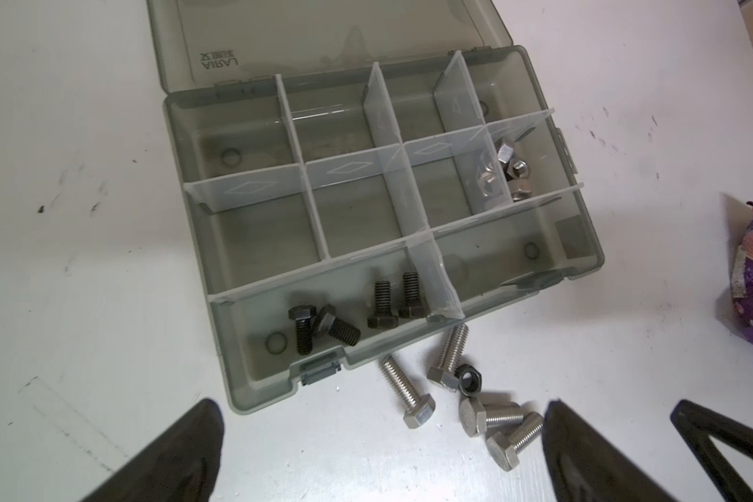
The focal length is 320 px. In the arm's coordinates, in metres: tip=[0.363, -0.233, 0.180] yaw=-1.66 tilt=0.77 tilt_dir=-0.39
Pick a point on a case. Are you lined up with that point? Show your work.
Case: pixel (589, 247)
Spot straight below the gripper: (332, 370)
Error right in the picture: about 0.214 m
Error up in the picture: about 0.085 m
Picture right, in the arm's axes = (cos(yaw), sin(yaw)) = (cos(-1.66), sin(-1.66)) = (-0.089, -0.996)
Picture up, in the arm's axes = (-sin(yaw), cos(yaw)) = (0.996, -0.089)
Move = error right * picture right + error up * picture up = 0.214 * (-0.089, -0.996) + 0.085 * (0.996, -0.089) = (0.066, -0.221) m
Goal = tip + move = (0.363, -0.233) + (0.066, -0.221) = (0.429, -0.454) m
Distance to move = sqrt(0.066^2 + (-0.221)^2) = 0.231 m
Lined up (within 0.02 m)? 0.231 >= 0.02, so no
